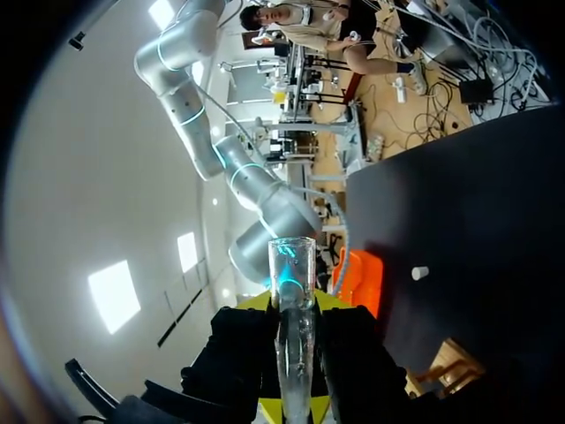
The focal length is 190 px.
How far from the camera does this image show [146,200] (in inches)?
70.84

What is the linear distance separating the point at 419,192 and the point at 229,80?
6.81 metres

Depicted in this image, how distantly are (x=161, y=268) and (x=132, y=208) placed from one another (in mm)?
921

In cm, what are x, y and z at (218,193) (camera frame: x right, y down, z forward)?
(-188.2, -70.3, 453.1)

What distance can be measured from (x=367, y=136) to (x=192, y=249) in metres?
3.25

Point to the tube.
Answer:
[292, 264]

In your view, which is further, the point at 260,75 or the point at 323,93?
the point at 260,75

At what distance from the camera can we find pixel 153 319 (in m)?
1.60

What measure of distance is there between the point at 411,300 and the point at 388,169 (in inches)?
11.18

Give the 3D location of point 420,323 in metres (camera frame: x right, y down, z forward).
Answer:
(0.238, 0.190, 0.248)

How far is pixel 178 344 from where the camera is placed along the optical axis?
196.0cm

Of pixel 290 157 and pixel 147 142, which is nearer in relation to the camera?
pixel 147 142

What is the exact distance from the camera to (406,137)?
116.3 centimetres

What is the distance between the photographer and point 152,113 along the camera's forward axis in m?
1.65

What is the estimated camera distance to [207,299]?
3420 millimetres

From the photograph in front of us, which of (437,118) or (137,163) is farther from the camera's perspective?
(137,163)

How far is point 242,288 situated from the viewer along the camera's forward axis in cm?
545.5

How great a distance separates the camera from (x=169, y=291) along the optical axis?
7.030 feet
